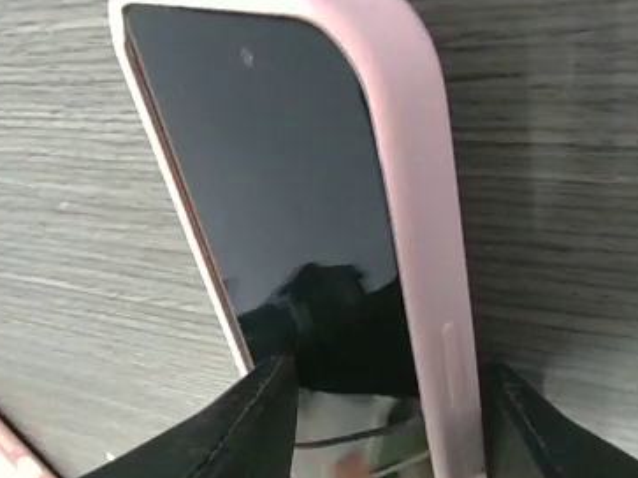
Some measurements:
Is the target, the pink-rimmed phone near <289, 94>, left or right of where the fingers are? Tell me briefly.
Hmm, left.
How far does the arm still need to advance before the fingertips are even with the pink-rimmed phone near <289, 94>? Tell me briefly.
Something like 0.7 cm.
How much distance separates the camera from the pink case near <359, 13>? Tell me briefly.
Its depth is about 9.1 cm.
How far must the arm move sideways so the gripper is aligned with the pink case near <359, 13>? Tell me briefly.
Estimate: 0.3 cm left.
